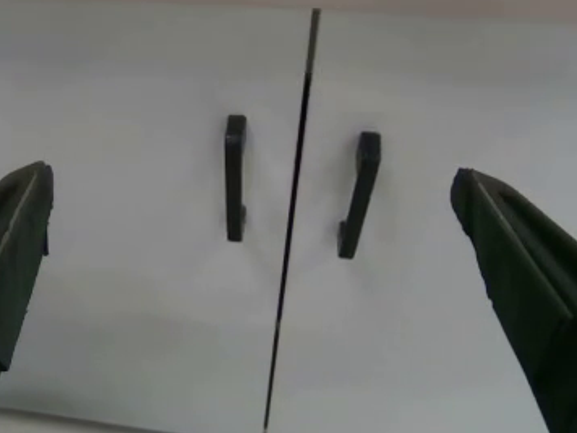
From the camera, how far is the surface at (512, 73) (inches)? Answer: Depth: 11.6 inches.
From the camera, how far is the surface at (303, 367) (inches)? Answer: Depth: 22.9 inches.
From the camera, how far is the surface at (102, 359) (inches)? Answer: Depth: 23.8 inches.
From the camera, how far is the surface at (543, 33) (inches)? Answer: Depth: 10.8 inches.
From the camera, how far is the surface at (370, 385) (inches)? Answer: Depth: 23.4 inches.
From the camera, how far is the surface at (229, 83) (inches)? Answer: Depth: 12.1 inches.
